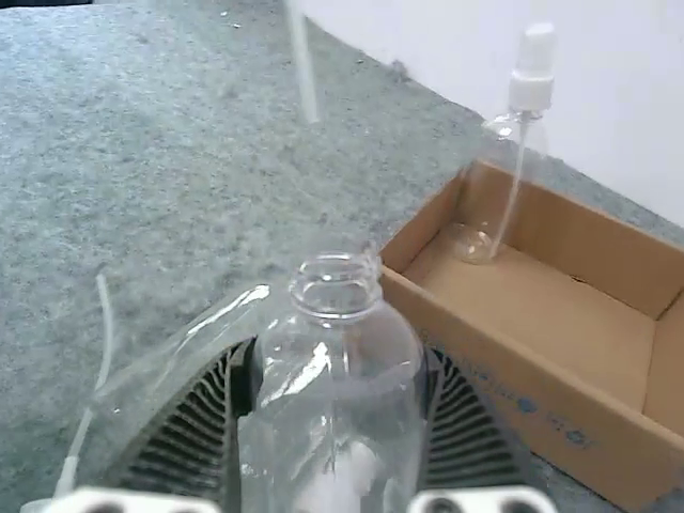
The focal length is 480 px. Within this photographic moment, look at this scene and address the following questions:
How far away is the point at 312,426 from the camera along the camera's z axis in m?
0.115

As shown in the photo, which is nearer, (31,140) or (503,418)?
(503,418)

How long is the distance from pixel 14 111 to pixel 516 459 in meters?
0.435

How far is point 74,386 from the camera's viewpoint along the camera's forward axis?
0.218 meters

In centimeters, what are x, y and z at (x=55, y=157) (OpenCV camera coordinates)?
(-21.1, -7.1, 34.3)

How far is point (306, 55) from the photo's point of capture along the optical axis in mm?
555

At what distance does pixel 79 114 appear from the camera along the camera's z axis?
38.9 centimetres

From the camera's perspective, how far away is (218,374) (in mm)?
111

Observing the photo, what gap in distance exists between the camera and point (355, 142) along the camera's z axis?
1.401 ft

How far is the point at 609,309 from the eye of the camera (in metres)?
0.318

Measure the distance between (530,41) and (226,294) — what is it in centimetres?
21.0

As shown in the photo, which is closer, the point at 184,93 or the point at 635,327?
the point at 635,327

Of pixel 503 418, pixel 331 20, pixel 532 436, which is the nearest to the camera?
pixel 503 418

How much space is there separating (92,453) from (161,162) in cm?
22.6

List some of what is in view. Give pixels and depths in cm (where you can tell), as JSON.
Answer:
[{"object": "clear open-necked bottle", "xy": [337, 369]}, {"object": "box", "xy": [556, 322], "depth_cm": 30.1}]

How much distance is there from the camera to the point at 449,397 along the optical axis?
0.105 m

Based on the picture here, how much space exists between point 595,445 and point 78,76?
1.583ft

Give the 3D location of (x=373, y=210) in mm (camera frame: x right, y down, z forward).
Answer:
(16, -35, 358)
